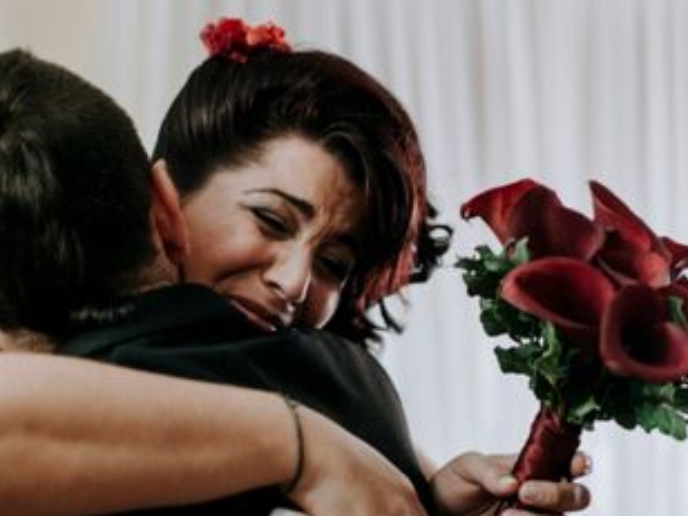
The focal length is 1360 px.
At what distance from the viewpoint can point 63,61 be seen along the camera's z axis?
3.64 m

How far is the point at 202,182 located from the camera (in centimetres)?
156

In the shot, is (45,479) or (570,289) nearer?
(45,479)

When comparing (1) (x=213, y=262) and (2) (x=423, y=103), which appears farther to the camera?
(2) (x=423, y=103)

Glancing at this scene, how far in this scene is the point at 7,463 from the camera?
809 millimetres

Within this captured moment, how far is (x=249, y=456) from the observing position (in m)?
0.87

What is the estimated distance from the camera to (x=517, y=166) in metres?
4.18

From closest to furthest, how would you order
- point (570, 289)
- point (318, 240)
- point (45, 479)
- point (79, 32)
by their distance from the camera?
1. point (45, 479)
2. point (570, 289)
3. point (318, 240)
4. point (79, 32)

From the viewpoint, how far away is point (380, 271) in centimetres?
155

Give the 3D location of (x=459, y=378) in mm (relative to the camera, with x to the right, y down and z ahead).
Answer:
(333, 350, 3949)

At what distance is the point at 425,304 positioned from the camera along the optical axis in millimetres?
3942

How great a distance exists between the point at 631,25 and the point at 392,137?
3.13 m

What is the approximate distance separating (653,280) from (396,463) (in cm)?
23

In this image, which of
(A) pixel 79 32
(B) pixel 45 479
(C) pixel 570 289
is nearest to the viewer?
(B) pixel 45 479

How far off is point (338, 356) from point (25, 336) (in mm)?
227

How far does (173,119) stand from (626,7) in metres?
3.11

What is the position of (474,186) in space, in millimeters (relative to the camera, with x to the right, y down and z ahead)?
(388, -211, 4103)

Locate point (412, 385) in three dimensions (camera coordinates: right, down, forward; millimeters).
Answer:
(194, 363, 3884)

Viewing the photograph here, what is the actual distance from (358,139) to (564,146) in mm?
2870

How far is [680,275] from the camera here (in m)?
1.04

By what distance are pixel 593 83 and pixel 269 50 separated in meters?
2.96

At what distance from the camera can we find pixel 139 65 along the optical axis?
3.58 meters

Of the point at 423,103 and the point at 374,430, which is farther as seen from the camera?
the point at 423,103
